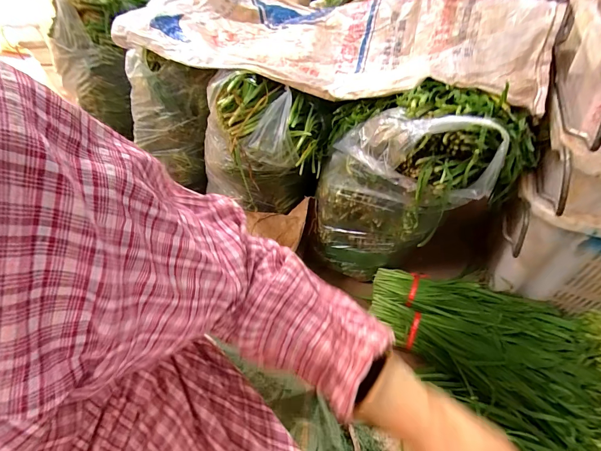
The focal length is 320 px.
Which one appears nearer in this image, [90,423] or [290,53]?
[90,423]

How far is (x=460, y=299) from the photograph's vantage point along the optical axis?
2.393 feet

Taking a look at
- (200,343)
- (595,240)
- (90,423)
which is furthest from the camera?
(595,240)

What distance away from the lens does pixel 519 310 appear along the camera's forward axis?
698 millimetres

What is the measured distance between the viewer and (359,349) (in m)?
0.28

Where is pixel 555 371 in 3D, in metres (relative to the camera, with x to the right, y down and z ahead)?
(0.490, 0.281, 0.615)

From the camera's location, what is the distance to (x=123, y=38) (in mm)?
742

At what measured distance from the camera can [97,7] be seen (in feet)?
3.13

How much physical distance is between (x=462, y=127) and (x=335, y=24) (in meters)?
0.46

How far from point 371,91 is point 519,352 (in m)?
0.60

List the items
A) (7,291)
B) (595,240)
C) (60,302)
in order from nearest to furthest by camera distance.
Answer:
(7,291) → (60,302) → (595,240)

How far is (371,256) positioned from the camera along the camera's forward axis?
30.77 inches

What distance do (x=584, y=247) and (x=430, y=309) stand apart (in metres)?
0.31

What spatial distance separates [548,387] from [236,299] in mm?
655

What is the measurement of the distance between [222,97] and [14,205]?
0.60 meters

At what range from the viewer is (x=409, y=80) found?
562 mm

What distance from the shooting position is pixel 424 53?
626 mm

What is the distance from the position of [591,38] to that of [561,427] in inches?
24.86

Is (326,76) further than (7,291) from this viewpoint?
Yes

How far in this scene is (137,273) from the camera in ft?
0.61

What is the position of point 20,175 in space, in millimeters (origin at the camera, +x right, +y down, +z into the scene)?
(-113, -20, 128)

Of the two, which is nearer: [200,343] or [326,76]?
[200,343]

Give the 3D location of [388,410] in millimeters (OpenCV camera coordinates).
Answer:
(76, 159, 275)
